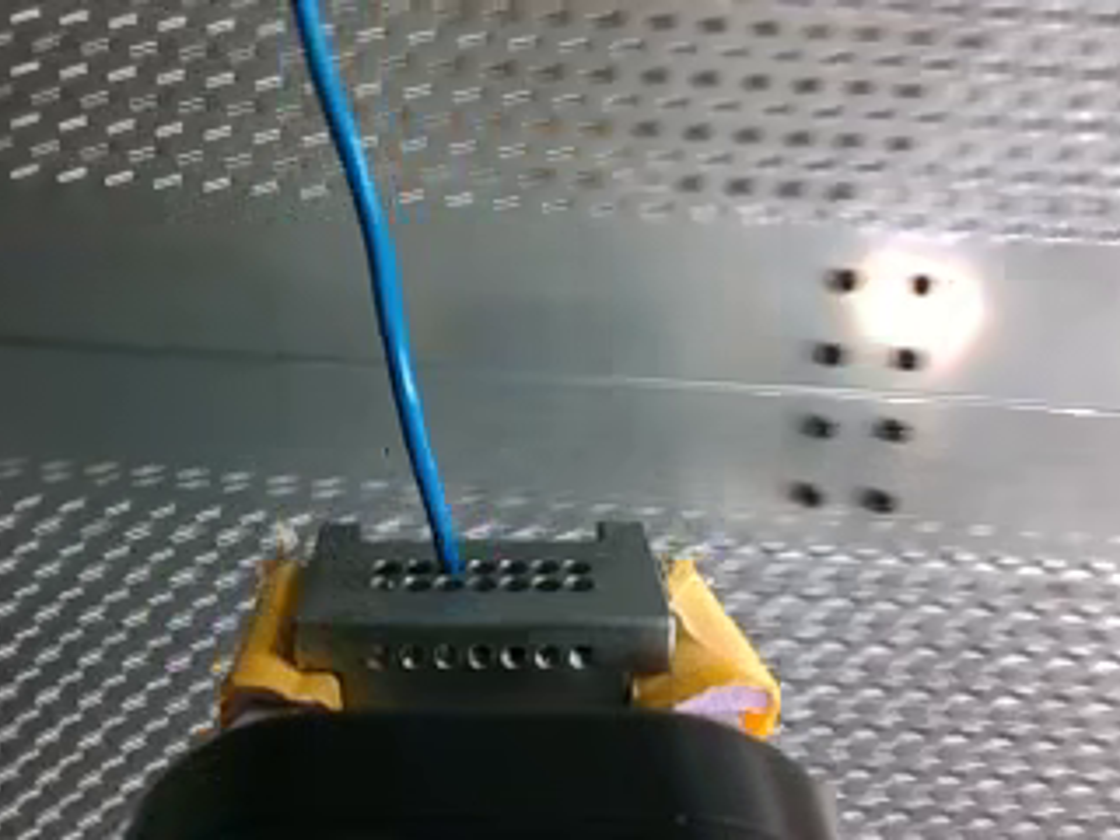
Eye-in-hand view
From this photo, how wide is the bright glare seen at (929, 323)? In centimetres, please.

4.9

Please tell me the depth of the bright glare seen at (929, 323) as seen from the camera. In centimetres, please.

43.2

